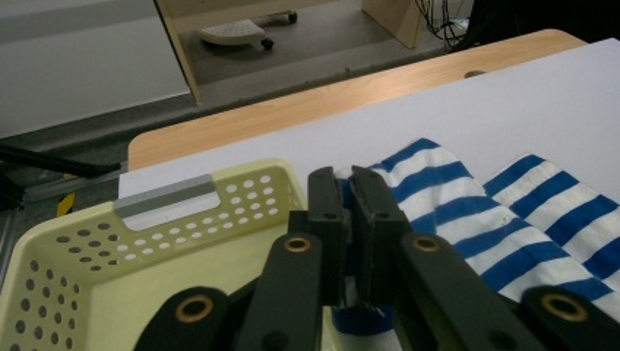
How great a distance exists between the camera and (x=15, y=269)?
218mm

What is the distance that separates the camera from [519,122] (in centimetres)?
41.4

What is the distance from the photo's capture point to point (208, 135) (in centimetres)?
45.2

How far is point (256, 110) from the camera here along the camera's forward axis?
483 mm

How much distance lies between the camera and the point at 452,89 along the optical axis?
0.46m

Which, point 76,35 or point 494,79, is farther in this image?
point 76,35

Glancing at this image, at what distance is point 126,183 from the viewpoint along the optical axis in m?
0.37

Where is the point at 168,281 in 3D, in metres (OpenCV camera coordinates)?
(-0.131, 0.098, 0.293)

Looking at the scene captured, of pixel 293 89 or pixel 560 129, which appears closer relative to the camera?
pixel 560 129

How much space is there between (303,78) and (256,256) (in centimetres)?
137.4

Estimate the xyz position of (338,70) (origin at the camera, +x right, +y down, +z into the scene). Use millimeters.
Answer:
(140, -525, 1592)

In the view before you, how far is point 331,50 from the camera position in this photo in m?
1.72

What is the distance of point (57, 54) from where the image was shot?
1111mm

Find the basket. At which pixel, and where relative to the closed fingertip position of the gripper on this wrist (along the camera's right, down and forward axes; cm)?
(95, 256), offset (-19.5, 6.3, 15.8)

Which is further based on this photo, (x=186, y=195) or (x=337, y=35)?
(x=337, y=35)

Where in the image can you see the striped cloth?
[467,212]

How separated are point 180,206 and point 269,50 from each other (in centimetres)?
157.1

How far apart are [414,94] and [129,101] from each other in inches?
50.56

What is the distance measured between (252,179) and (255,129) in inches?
7.65
